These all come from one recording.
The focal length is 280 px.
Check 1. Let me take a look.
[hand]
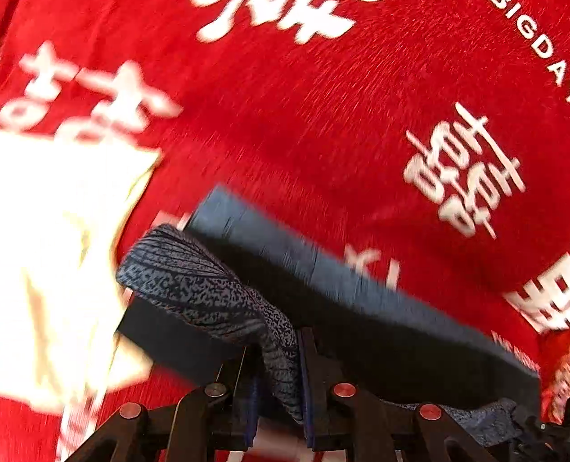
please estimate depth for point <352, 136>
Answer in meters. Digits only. 0.335
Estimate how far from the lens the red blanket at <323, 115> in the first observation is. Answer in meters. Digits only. 0.324
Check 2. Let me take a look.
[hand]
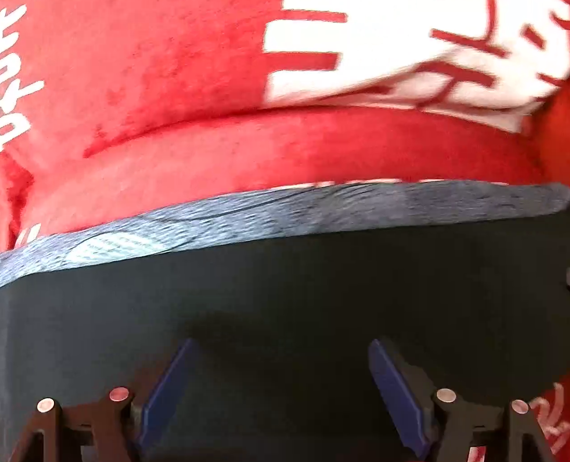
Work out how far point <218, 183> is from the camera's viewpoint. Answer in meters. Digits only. 0.206
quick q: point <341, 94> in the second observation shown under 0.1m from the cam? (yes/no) No
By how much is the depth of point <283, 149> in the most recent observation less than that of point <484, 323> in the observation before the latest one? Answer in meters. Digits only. 0.190
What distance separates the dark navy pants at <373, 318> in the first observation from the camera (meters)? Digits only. 0.312
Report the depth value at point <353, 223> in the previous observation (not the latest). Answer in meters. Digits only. 0.402
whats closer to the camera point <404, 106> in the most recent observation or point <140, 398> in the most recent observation point <140, 398> in the most recent observation
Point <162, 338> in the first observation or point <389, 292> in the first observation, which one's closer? point <162, 338> in the first observation
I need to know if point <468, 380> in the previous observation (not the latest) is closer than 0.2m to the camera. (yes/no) No
